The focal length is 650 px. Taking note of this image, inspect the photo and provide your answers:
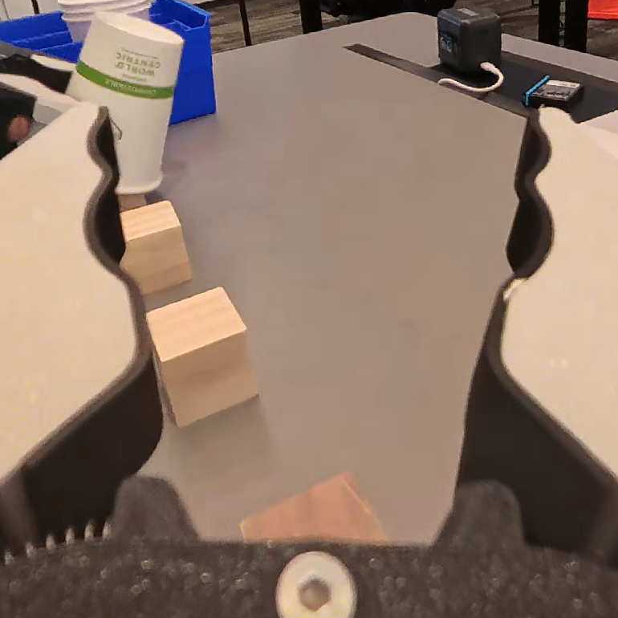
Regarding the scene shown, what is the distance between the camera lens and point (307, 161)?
52.3cm

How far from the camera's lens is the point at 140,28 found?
0.42 metres

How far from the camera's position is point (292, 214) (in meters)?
0.45

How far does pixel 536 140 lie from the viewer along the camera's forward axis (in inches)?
4.36

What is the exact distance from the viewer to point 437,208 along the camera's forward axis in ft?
1.43

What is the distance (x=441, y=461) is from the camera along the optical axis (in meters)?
0.28
